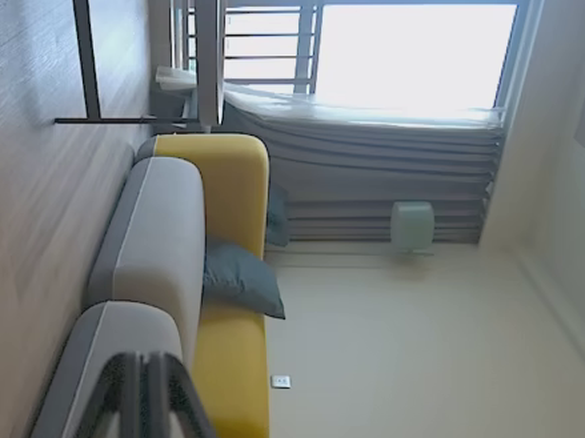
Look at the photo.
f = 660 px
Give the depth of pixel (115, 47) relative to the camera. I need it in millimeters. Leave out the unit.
2579

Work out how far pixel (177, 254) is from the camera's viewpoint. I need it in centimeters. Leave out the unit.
222.4

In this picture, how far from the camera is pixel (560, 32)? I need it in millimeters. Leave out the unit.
3748

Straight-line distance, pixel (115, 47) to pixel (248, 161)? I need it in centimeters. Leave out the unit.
83.5

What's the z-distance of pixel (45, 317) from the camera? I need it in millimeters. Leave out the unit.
1628

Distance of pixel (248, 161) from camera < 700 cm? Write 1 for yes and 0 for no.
1

